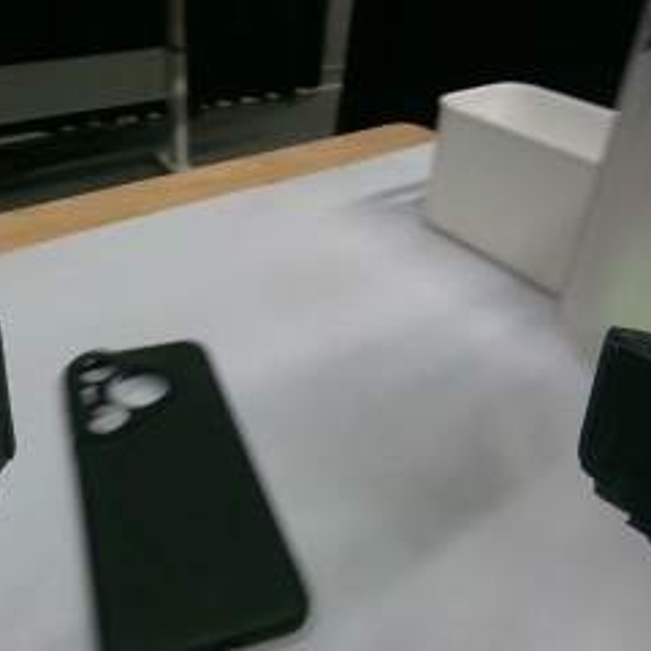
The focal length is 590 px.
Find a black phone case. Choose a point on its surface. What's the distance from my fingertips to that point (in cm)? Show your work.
Where the fingertips would meet: pixel (291, 365), depth ≈ 11.4 cm
Black phone case: pixel (199, 589), depth ≈ 21.6 cm
Ahead = object depth - fingertip depth = 21.6 - 11.4 = 10.2 cm
Right of the fingertips ≈ -2.5 cm
Down from the fingertips ≈ 9.0 cm
Total distance = √(ahead² + right² + down²) = √(10.2² + (-2.5)² + 9.0²) = 13.8 cm
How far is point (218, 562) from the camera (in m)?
0.225
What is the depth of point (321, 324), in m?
0.362
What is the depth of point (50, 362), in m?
0.324
